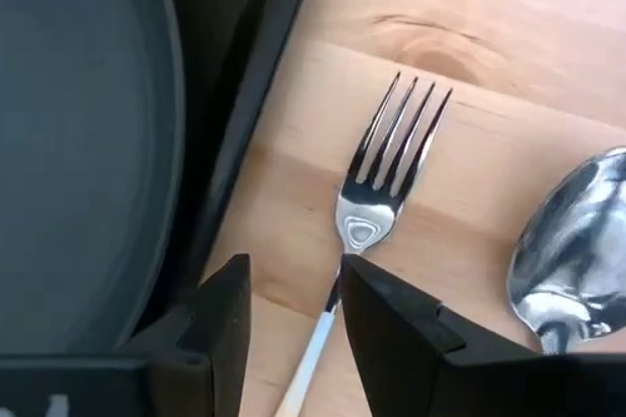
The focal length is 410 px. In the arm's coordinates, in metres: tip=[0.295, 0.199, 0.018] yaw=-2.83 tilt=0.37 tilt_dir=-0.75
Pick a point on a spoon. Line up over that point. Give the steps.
Spoon: pixel (586, 279)
Where the gripper would land: (307, 252)
Gap right in the image ≈ 0.071 m
Gap up in the image ≈ -0.001 m
Image right, in the arm's axes = (cos(yaw), sin(yaw)) = (cos(-2.83), sin(-2.83)) = (-0.952, -0.307)
Image up, in the arm's axes = (-sin(yaw), cos(yaw)) = (0.307, -0.952)
Move = gap right · image right + gap up · image up = 0.071 · (-0.952, -0.307) + (-0.001) · (0.307, -0.952) = (-0.068, -0.021) m
Goal = tip + move = (0.295, 0.199) + (-0.068, -0.021) = (0.227, 0.178) m
Distance to move = √((-0.068)² + (-0.021)²) = 0.071 m
Lined up before moving (within 0.02 m)? 0.071 ≥ 0.02, so no
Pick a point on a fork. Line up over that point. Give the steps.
Fork: pixel (369, 204)
Where the gripper would land: (307, 252)
Gap right in the image ≈ 0.019 m
Gap up in the image ≈ 0.017 m
Image right, in the arm's axes = (cos(yaw), sin(yaw)) = (cos(-2.83), sin(-2.83)) = (-0.952, -0.307)
Image up, in the arm's axes = (-sin(yaw), cos(yaw)) = (0.307, -0.952)
Move = gap right · image right + gap up · image up = 0.019 · (-0.952, -0.307) + 0.017 · (0.307, -0.952) = (-0.013, -0.022) m
Goal = tip + move = (0.295, 0.199) + (-0.013, -0.022) = (0.282, 0.177) m
Distance to move = √((-0.013)² + (-0.022)²) = 0.026 m
Lined up before moving (within 0.02 m)? 0.026 ≥ 0.02, so no
